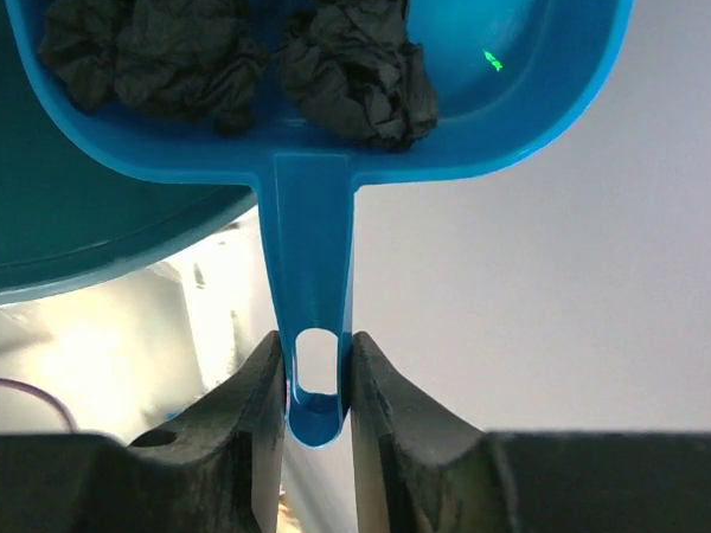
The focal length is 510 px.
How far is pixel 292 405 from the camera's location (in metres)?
0.137

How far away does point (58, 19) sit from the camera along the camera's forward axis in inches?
3.94

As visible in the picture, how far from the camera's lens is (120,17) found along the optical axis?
0.105 metres

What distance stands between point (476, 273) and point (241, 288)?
276 millimetres

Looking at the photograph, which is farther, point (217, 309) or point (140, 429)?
point (140, 429)

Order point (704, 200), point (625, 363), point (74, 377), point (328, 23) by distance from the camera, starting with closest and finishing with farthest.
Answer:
1. point (328, 23)
2. point (704, 200)
3. point (625, 363)
4. point (74, 377)

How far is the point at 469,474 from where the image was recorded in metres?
0.038

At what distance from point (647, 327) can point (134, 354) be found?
456 mm

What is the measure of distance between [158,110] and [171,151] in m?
0.010

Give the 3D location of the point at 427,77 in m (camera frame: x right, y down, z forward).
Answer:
(0.015, -0.040, 0.110)

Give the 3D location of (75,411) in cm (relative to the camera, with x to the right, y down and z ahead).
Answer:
(-29.5, 15.3, 51.7)

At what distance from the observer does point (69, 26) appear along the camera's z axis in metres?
0.101

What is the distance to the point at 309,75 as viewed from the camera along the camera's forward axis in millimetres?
106

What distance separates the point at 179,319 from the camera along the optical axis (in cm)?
52.5

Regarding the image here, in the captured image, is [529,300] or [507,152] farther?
[529,300]

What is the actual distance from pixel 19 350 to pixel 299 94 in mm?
462

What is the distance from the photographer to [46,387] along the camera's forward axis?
1.584 ft

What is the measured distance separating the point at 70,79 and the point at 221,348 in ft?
1.648

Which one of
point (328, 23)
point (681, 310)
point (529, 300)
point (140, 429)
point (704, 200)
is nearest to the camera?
point (328, 23)

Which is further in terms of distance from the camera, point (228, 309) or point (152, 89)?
point (228, 309)

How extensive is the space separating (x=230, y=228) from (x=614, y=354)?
345 millimetres

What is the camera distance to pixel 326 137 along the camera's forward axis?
11.5 centimetres

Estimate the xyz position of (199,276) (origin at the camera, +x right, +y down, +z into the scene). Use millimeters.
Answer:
(-157, 10, 506)
